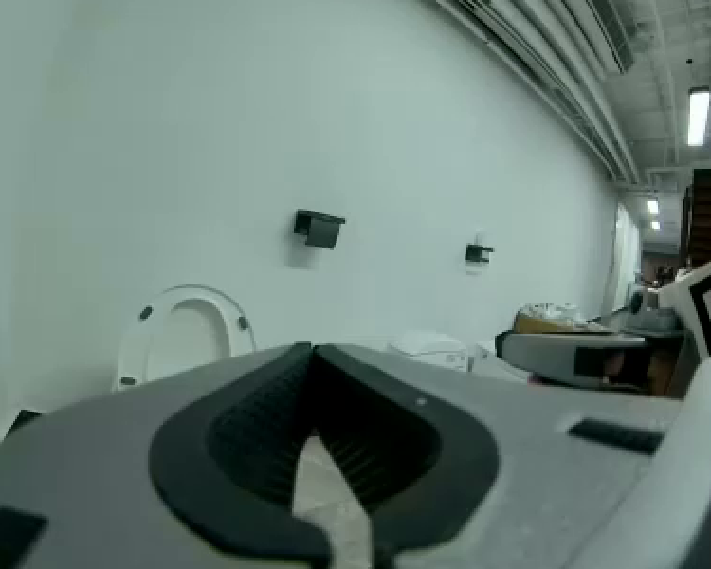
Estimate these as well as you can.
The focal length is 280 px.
I'm trying to figure out if the spot at (393, 234) or the spot at (148, 346) is closer to the camera. Which?
A. the spot at (148, 346)
B. the spot at (393, 234)
A
Which is closer to where the photo was taken from, the spot at (311, 156) or the spot at (86, 167)?
A. the spot at (311, 156)
B. the spot at (86, 167)
B
depth check: the spot at (328, 101) vs the spot at (211, 131), which is farther
A. the spot at (328, 101)
B. the spot at (211, 131)
A
Give me the depth of the spot at (321, 18).
A. 893 mm
B. 1770 mm
A
Roughly how far is the spot at (311, 156) from the spot at (86, 167) in the actual scene?
A. 1340 mm
B. 852 mm
C. 542 mm
D. 345 mm
B
Using depth, how far is the spot at (211, 131) from the spot at (328, 101)?
A. 518 mm
B. 1027 mm
A
